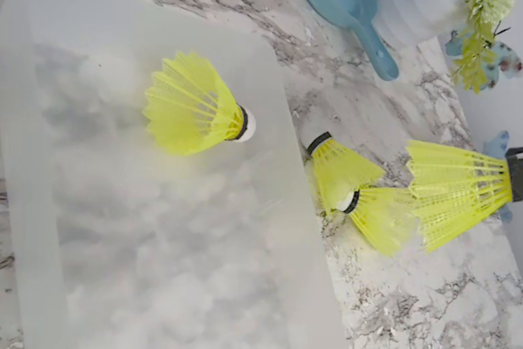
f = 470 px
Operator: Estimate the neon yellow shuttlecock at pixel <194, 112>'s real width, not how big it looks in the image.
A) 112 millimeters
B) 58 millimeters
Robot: B
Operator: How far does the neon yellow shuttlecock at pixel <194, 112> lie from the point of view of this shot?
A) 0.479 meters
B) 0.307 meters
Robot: B
